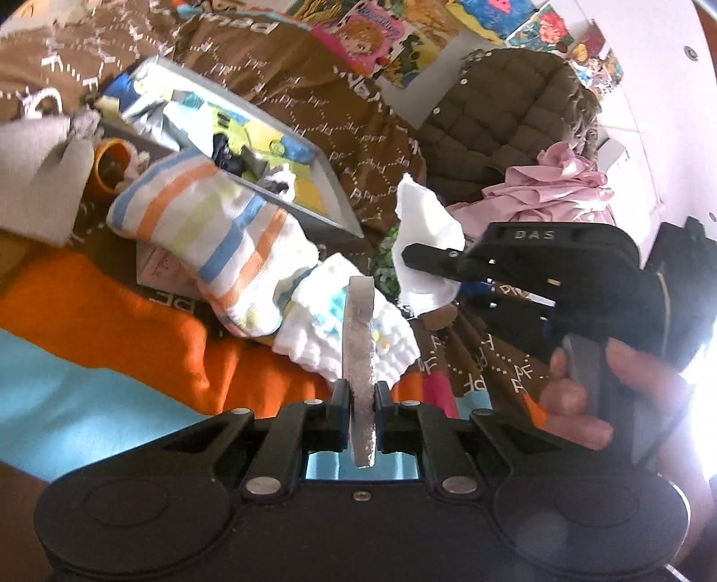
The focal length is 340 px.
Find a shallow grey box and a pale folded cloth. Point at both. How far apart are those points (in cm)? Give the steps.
Shallow grey box: at (327, 199), depth ≈ 48.2 cm
Pale folded cloth: at (358, 331), depth ≈ 13.5 cm
Difference in the image plane ≈ 18.0 cm
Depth difference = 48.2 - 13.5 = 34.7 cm
Total distance = sqrt(difference in the image plane^2 + depth difference^2) = sqrt(18.0^2 + 34.7^2) = 39.1 cm
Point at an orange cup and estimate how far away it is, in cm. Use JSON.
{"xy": [109, 165], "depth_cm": 16.4}
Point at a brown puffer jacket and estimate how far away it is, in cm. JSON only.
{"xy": [507, 116], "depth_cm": 75.0}
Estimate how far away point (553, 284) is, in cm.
15.0
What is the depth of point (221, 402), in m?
0.173
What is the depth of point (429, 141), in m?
0.848
